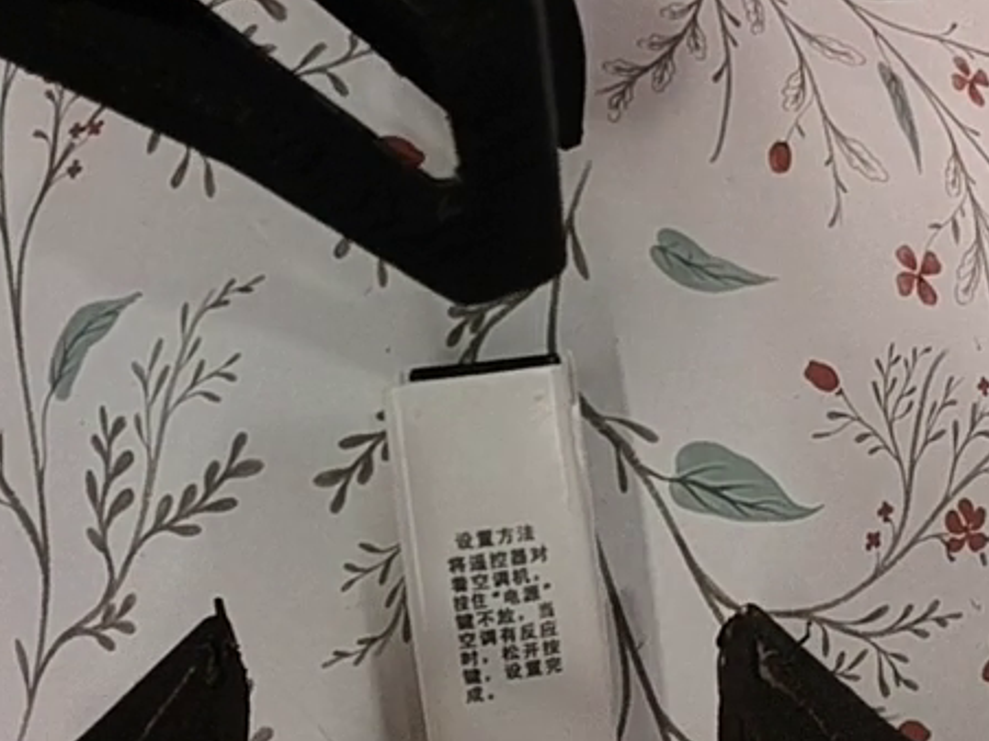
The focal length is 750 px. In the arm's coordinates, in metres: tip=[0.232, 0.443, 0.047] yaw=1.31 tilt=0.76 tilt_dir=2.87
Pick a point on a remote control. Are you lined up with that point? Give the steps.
Remote control: pixel (501, 593)
Where the gripper would land if lowered straight down: (479, 640)
Error right in the image ≈ 0.003 m
Error up in the image ≈ 0.007 m
Image right, in the arm's axes = (cos(yaw), sin(yaw)) = (cos(1.31), sin(1.31)) = (0.258, 0.966)
Image up, in the arm's axes = (-sin(yaw), cos(yaw)) = (-0.966, 0.258)
Move = error right · image right + error up · image up = 0.003 · (0.258, 0.966) + 0.007 · (-0.966, 0.258) = (-0.006, 0.005) m
Goal = tip + move = (0.232, 0.443) + (-0.006, 0.005) = (0.226, 0.448) m
Length of the move = √((-0.006)² + 0.005²) = 0.008 m
Lined up (within 0.02 m)? 0.008 < 0.02, so yes
